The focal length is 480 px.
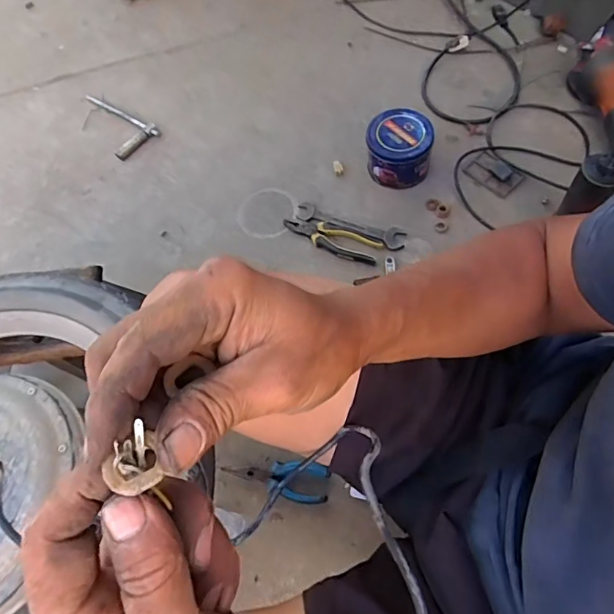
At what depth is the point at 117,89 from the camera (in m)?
1.060

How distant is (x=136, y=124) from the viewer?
102.5 centimetres

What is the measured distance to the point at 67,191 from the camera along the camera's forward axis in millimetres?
987

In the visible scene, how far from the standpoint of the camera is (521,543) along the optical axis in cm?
35.6

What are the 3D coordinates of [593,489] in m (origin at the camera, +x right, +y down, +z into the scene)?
(0.191, 0.120, 0.320)

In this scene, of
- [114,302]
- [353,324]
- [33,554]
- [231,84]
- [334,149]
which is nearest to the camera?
[33,554]

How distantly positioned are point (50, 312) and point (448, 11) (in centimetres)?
93.7

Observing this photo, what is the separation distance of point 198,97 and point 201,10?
0.250m

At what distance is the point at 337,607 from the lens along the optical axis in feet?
1.348

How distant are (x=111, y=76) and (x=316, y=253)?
657 mm

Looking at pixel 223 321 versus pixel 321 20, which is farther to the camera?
pixel 321 20

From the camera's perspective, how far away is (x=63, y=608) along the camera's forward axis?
0.590 feet

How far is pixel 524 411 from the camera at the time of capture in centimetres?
40.8

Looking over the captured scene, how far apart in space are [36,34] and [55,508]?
4.417ft

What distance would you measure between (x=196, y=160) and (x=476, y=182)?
559mm

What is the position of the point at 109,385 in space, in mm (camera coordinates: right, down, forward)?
(-74, 29, 189)

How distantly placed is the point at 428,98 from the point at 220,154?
1.440ft

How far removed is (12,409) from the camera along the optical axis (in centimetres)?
48.4

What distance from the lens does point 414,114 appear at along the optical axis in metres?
0.832

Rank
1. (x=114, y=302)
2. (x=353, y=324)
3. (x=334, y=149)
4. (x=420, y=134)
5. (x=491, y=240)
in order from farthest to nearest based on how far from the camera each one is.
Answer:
(x=334, y=149), (x=420, y=134), (x=114, y=302), (x=491, y=240), (x=353, y=324)

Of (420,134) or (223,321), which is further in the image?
(420,134)

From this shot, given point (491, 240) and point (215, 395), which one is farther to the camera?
point (491, 240)

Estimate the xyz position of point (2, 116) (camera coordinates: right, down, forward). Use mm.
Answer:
(-682, -430, 1080)
